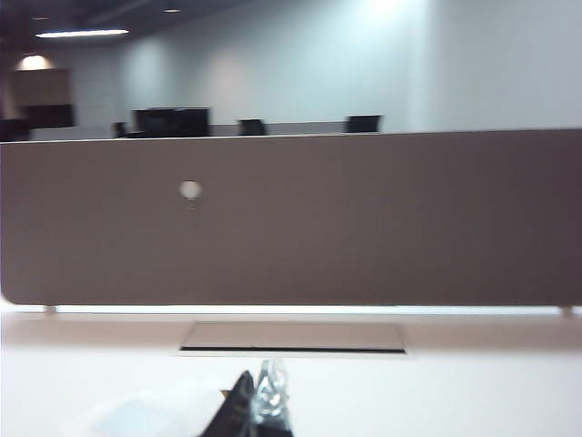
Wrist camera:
Along the camera's viewing axis, the spot at pixel 78,298 is 82.2 cm out.
From the lens, the spot at pixel 211,409 is about 54.0 cm away.
The estimated depth of the spot at pixel 145,375 from the camera is 62.4 cm.
